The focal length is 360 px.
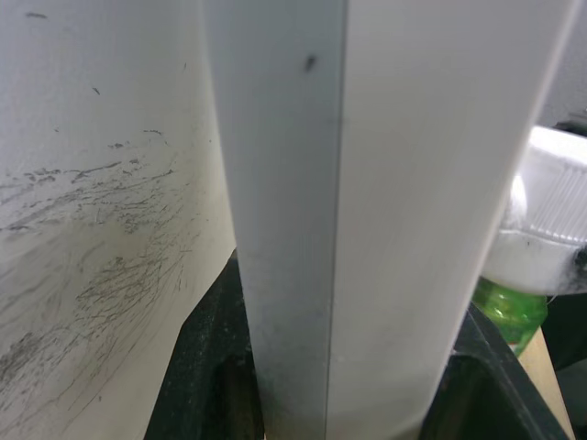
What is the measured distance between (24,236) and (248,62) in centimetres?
5.8

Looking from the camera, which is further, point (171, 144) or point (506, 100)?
point (171, 144)

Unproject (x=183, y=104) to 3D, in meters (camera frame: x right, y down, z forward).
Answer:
(-0.030, -0.030, 0.098)

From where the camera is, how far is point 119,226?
0.090 meters

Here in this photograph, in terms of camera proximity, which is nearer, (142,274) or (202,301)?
(202,301)

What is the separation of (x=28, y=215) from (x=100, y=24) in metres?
0.038

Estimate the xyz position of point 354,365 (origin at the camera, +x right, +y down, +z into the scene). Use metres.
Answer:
(0.009, 0.022, 0.053)

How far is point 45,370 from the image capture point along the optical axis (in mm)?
84

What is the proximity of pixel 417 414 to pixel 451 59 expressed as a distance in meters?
0.054

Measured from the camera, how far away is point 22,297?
7.1 cm

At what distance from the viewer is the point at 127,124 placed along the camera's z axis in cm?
8.1

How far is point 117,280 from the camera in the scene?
0.097 m

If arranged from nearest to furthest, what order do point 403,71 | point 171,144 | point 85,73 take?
point 403,71
point 85,73
point 171,144

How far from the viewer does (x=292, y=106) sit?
3.9cm

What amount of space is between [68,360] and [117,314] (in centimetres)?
1.6

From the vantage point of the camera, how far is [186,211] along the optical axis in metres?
0.118

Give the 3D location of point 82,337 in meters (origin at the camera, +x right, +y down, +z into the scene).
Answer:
(-0.054, 0.031, 0.092)

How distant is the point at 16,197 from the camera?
6.3 centimetres

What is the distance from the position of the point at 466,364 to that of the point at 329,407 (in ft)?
0.075

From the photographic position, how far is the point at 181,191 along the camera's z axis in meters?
0.111

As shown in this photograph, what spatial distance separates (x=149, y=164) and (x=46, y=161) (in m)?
0.028

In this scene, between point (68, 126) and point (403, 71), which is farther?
point (68, 126)

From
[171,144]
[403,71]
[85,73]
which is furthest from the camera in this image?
[171,144]
